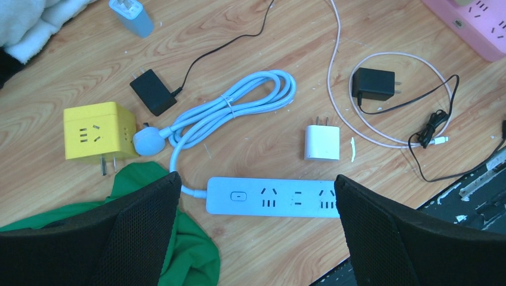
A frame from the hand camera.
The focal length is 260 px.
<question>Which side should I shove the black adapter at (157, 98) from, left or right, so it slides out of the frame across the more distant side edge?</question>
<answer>left</answer>
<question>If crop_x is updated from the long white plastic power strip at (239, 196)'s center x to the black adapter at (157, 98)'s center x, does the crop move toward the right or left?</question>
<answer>left</answer>
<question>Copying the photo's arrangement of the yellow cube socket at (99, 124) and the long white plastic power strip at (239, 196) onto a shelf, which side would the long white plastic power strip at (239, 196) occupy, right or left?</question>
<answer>right</answer>
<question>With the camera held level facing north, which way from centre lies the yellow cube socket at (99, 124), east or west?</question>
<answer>west</answer>
